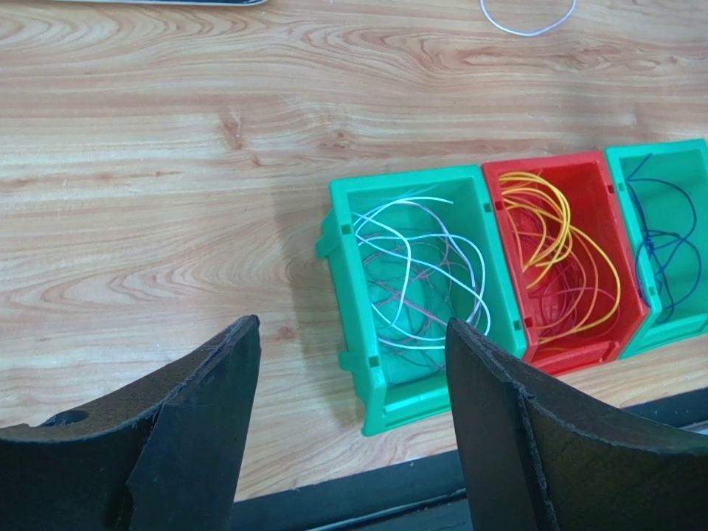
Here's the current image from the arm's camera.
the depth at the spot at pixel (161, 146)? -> ~37.4 cm
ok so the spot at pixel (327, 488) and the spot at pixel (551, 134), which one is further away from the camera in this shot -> the spot at pixel (551, 134)
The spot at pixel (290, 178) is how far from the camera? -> ~40.0 cm
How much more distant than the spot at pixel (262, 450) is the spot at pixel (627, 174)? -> ~6.4 cm
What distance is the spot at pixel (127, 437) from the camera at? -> ~6.2 cm
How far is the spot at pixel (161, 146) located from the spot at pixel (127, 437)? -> ~35.4 cm
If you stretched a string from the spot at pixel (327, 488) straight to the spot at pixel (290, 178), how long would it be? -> ~24.9 cm
